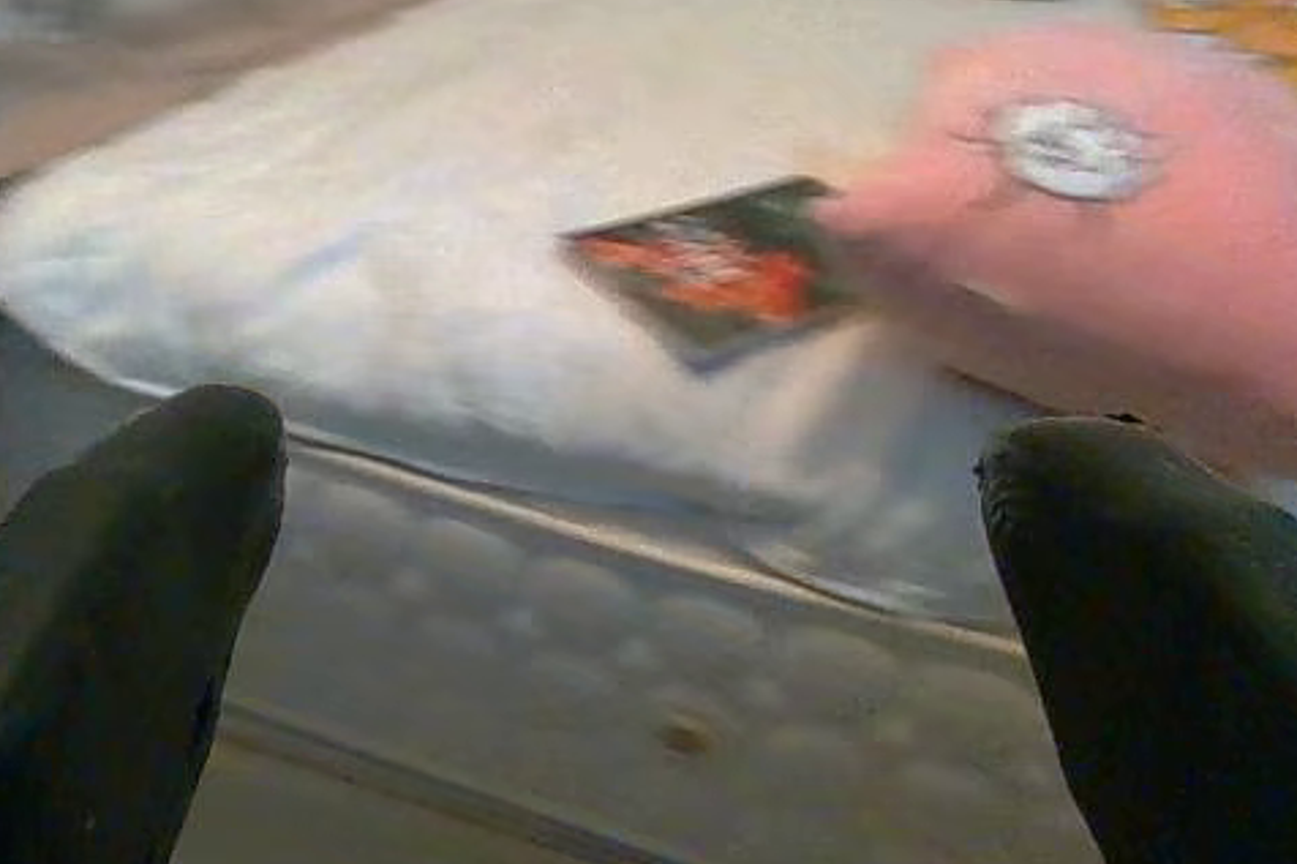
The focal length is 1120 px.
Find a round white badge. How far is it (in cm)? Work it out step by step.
Location: (1066, 145)
Endpoints: (995, 149), (1145, 149)
Size in the image = 1145 - 995 = 150 px
Actual size ≈ 6.4 cm
Depth = focal length × actual size / size in the image = 1120 × 6.4 / 150 = 47.8 cm
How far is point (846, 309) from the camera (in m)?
0.600
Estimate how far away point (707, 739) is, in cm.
58.1
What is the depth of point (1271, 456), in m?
0.442
